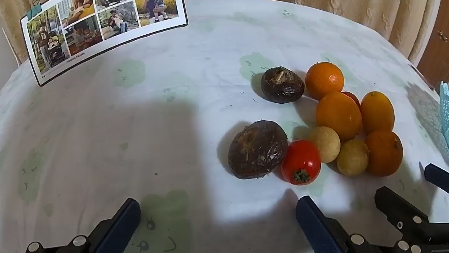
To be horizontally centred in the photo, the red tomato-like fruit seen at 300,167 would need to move left.
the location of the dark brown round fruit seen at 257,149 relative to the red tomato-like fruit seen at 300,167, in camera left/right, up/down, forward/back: 3 centimetres to the left, 1 centimetre up and 0 centimetres forward
